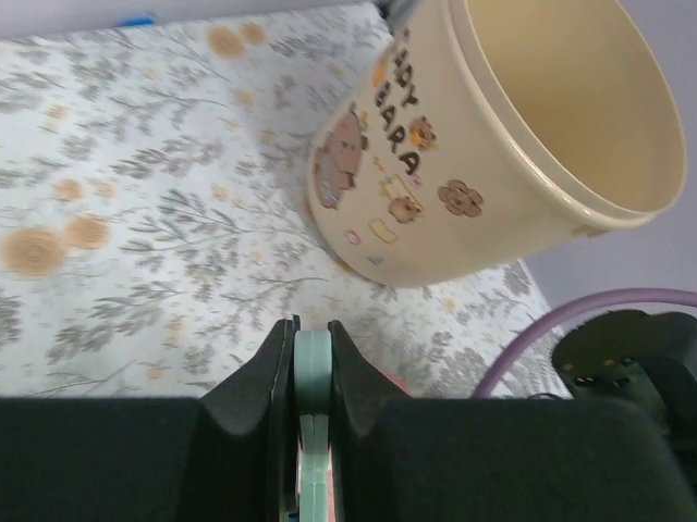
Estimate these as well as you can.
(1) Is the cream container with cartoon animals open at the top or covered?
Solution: Open at the top
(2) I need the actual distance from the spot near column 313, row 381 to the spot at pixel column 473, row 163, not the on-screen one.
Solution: Best guess: 23.0 centimeters.
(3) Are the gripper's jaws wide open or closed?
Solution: The jaws are nearly closed, with a pale green object between them.
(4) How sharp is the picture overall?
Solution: It is slightly soft and blurry, though the main shapes are still clear.
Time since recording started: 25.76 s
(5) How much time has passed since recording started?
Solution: 25.76 s
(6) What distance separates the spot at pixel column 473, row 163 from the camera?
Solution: I'd estimate 30.3 centimeters.
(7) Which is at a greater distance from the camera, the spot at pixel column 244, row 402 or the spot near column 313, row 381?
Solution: Farther: the spot near column 313, row 381
